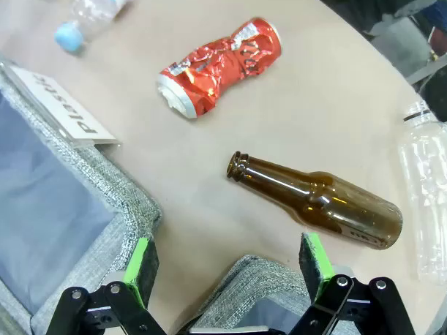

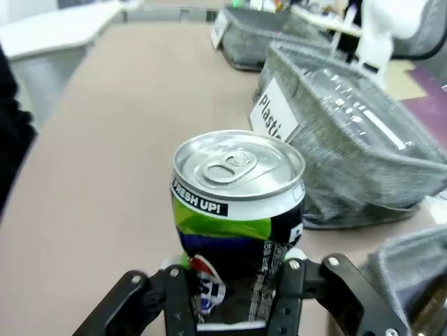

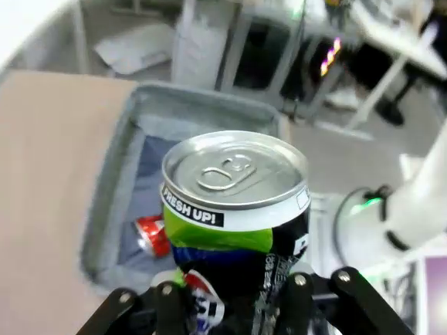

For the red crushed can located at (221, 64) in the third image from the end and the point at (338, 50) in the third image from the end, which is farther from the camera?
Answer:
The point at (338, 50) in the third image from the end.
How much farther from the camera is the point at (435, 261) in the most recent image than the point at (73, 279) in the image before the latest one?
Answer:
12.1 inches.
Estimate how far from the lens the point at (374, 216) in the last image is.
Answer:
About 18.0 inches.
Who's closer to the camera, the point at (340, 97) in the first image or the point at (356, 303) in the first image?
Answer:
The point at (356, 303) in the first image.
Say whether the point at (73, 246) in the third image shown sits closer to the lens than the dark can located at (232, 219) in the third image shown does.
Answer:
No.
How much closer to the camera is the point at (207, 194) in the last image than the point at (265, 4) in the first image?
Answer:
8.2 inches.
